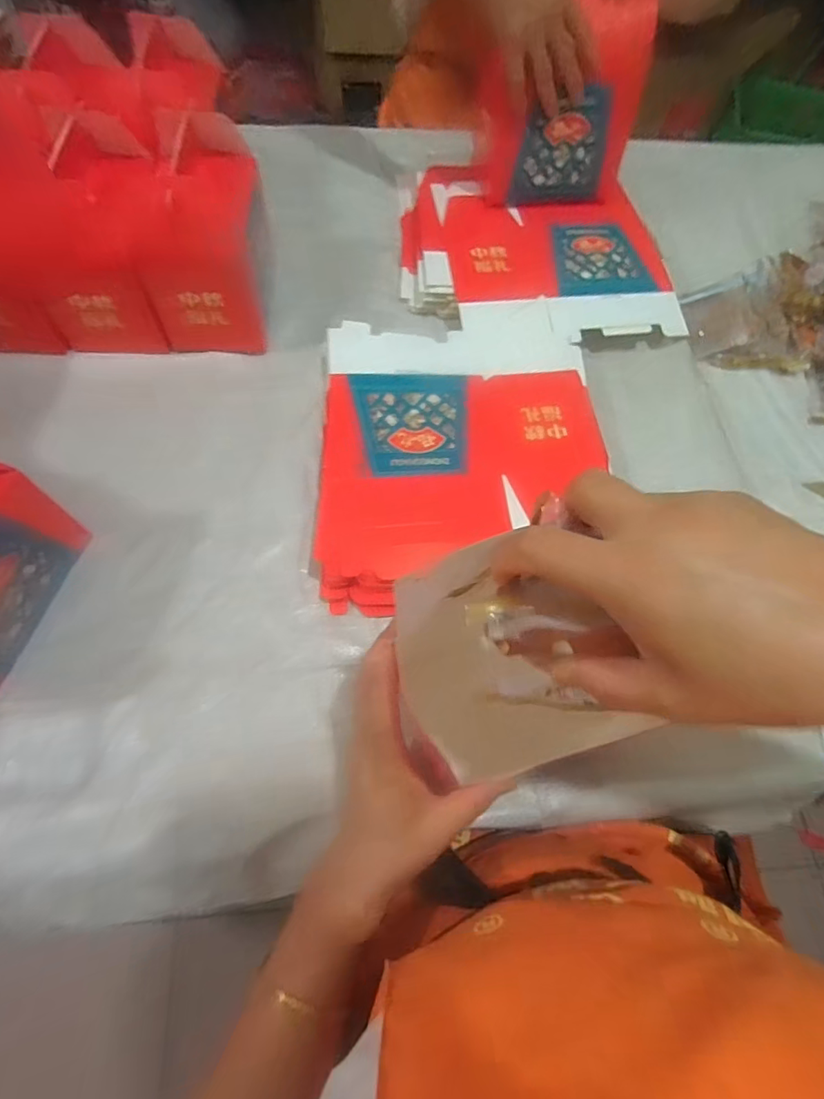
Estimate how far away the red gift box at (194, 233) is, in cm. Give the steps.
Edge pixels: (194, 113), (205, 352)
Actual size ≈ 25.3 cm
Apparent size = √((205 − 194)² + (352 − 113)²) = 239 px
Focal length ≈ 520 px
Distance = focal length × actual size / apparent size = 520 × 25.3 / 239 = 55.0 cm
